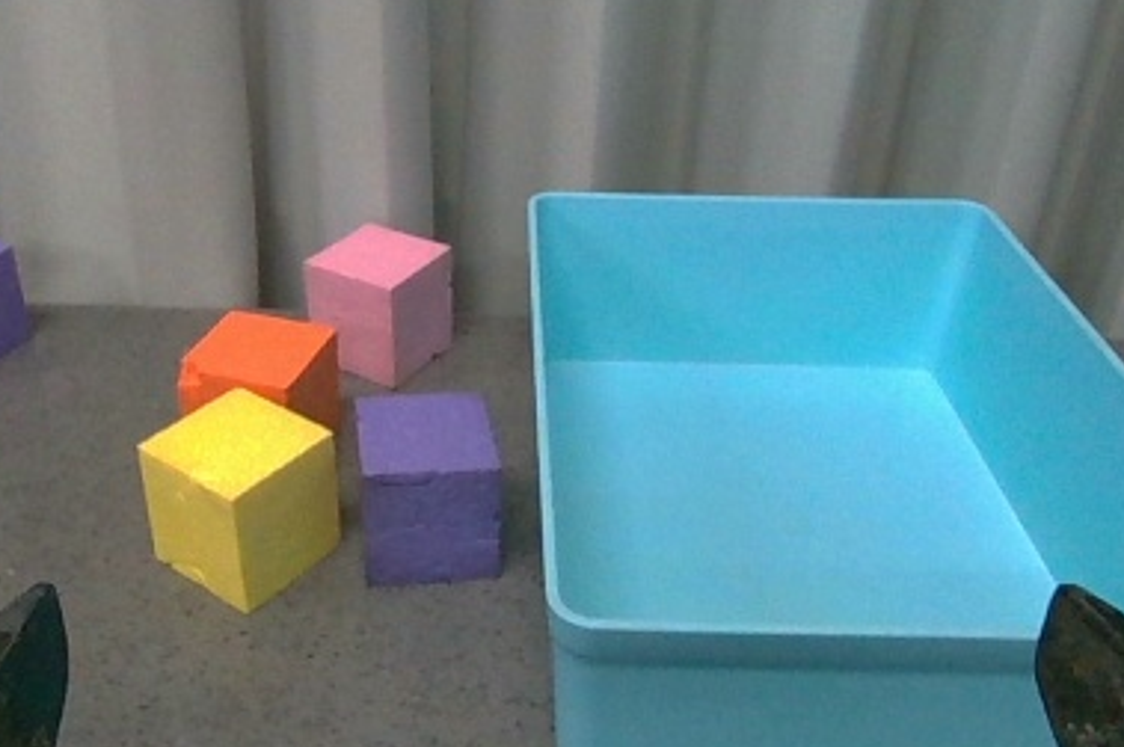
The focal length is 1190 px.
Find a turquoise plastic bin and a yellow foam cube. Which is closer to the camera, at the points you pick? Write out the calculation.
Turquoise plastic bin: at (834, 428), depth: about 60.9 cm
Yellow foam cube: at (241, 472), depth: about 47.6 cm
Depths: 47.6 < 60.9
Answer: yellow foam cube
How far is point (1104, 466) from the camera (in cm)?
47.5
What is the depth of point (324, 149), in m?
0.702
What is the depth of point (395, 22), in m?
0.647
